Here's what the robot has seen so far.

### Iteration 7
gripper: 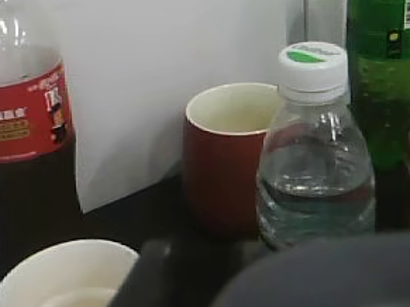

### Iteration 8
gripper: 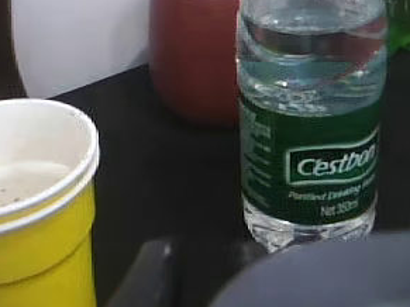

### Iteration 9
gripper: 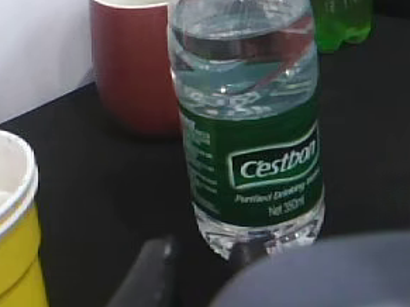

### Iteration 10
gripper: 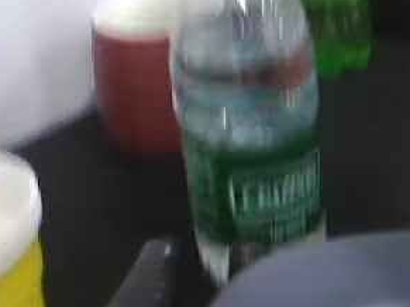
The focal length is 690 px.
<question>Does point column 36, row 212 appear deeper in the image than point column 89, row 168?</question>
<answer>nope</answer>
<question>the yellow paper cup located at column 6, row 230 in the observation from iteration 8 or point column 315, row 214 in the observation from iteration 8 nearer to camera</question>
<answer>Looks like the yellow paper cup located at column 6, row 230 in the observation from iteration 8.</answer>
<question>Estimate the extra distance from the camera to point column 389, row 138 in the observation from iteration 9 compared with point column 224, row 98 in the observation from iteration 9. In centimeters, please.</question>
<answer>10.9 cm behind.</answer>
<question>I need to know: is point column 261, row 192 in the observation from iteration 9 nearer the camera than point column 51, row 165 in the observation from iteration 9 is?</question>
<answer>yep</answer>
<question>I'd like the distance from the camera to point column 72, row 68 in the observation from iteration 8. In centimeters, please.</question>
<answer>It's about 43.5 cm away.</answer>
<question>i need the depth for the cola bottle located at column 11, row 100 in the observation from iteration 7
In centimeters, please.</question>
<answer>I'd say 34.7 cm.</answer>
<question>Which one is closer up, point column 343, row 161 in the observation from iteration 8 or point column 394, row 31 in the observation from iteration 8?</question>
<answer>I'd say point column 343, row 161 in the observation from iteration 8.</answer>
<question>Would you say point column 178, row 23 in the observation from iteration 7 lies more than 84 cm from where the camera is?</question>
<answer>nope</answer>
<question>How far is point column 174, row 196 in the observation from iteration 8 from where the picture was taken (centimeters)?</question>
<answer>It's about 33.9 cm away.</answer>
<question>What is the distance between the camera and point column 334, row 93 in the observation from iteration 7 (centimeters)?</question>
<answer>Maybe 30.7 cm.</answer>
